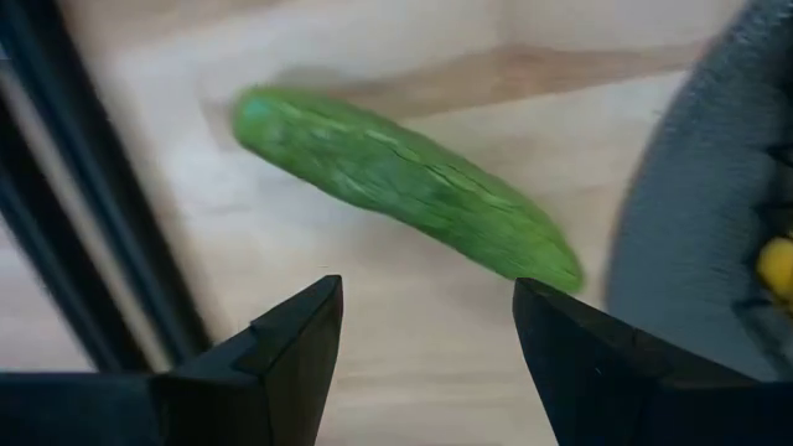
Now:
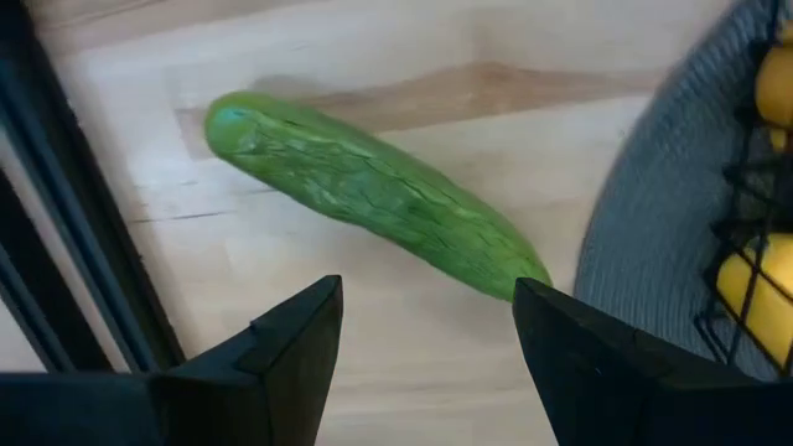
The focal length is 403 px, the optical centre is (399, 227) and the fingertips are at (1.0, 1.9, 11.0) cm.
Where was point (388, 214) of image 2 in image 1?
[414, 202]
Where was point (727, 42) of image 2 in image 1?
[771, 10]
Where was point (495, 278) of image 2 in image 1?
[523, 264]
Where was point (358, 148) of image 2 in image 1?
[383, 135]
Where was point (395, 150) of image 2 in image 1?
[421, 137]
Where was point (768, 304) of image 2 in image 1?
out of view
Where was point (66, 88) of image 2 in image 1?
[98, 87]
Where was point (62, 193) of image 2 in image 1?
[98, 187]
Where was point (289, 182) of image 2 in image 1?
[315, 172]
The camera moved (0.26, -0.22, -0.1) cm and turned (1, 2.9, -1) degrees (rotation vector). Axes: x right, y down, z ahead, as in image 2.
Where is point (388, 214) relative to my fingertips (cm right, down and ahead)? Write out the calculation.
Match in image 1: (414, 202)
Lens distortion: small
Corrected for the turn = (414, 202) rotated by (-1, -2.9, 1) degrees = (394, 209)
Disparity in x = 394 - 388 = 6 px, too small to triangulate
Depth by eye ≈ 15.9 cm
Right of the camera = (x - centre x) * depth / focal length = (388 - 399) * 15.9 / 403 = -0.4 cm
Down from the camera = (y - centre y) * depth / focal length = (214 - 227) * 15.9 / 403 = -0.5 cm
From the fingertips = (right, down, depth) - fingertips = (-0.4, -0.5, 15.9) - (1.0, 1.9, 11.0) = (-1.4, -2.4, 4.9) cm
Is that point where the fingertips would close? no
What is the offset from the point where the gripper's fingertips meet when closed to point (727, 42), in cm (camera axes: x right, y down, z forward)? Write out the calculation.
Match in image 1: (771, 10)
Lens distortion: small, but there's too little parallax to triangulate reliably
Depth by eye ≈ 15.1 cm
Right of the camera ≈ 12.5 cm
Down from the camera ≈ -7.0 cm
From the fingertips = (right, down, depth) - fingertips = (12.5, -7.0, 15.1) - (1.0, 1.9, 11.0) = (11.5, -8.9, 4.1) cm
Is that point where the fingertips would close? no
